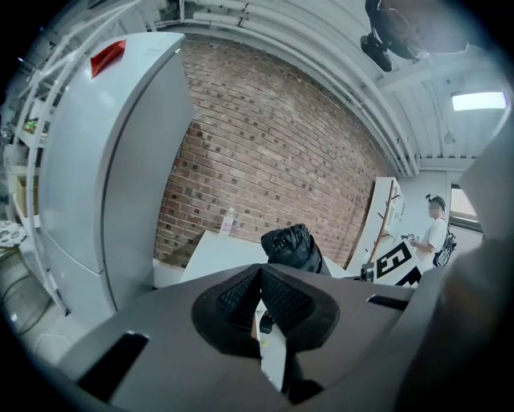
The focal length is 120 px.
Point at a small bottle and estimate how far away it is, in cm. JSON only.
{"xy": [229, 218], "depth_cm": 75.9}
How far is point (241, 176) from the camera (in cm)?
84.7
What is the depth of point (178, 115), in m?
0.471
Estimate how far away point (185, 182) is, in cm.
75.0
